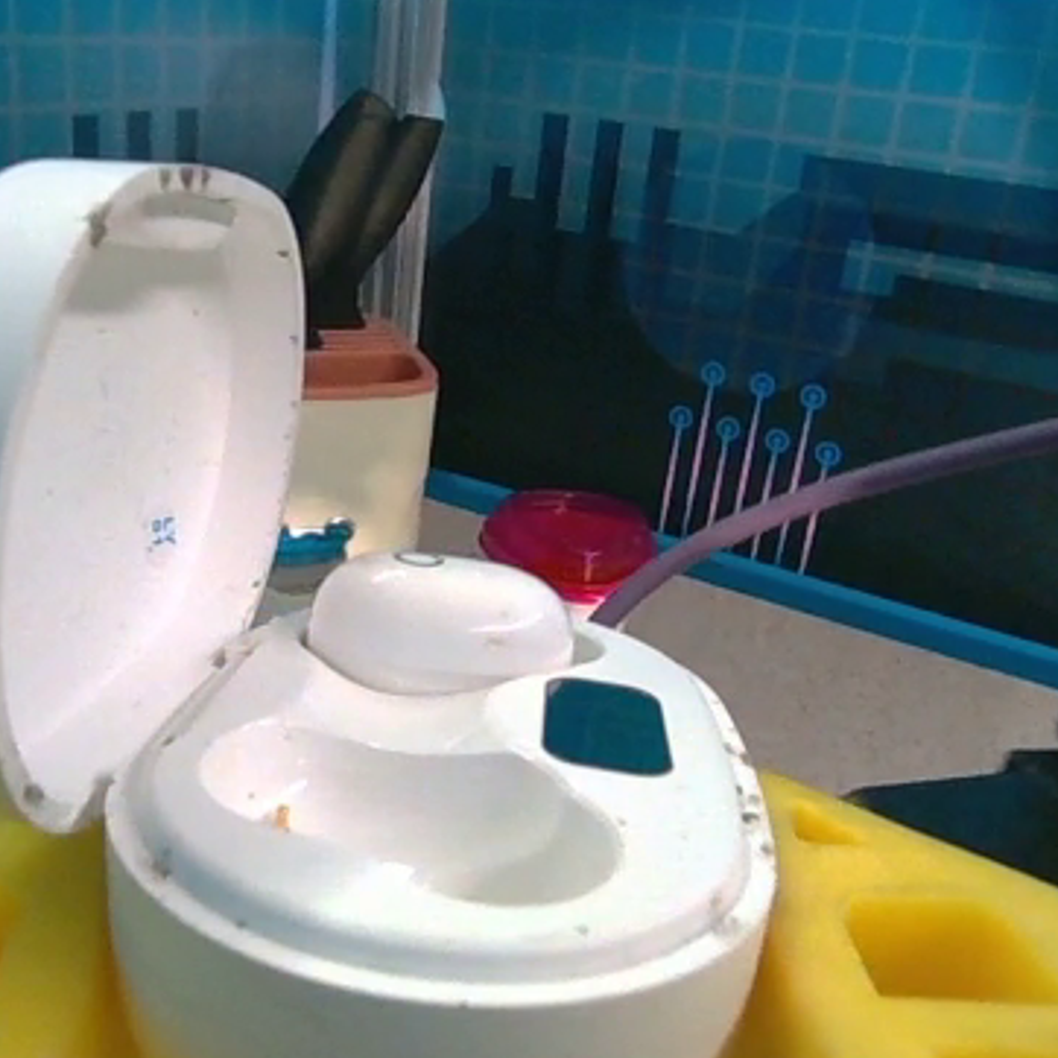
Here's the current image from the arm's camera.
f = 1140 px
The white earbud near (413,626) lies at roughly 8.4 centimetres from the camera.
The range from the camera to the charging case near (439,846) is 6.6 centimetres.
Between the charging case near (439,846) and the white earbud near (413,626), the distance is 2.0 centimetres.
